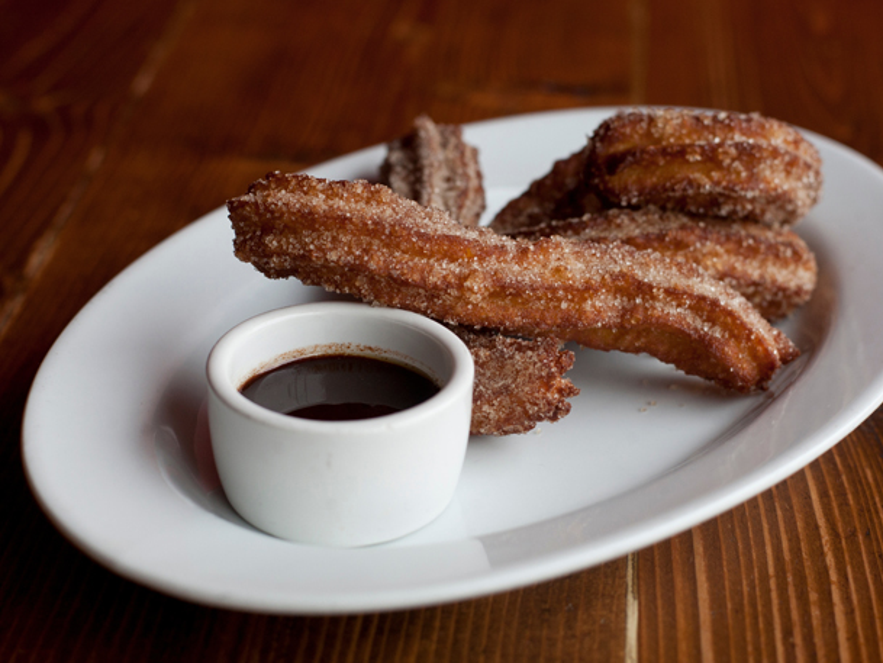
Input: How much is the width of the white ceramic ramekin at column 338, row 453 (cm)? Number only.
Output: 6.4
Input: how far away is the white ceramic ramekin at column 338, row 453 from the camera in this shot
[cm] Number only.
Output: 35.2
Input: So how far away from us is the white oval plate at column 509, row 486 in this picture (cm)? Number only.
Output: 40.4
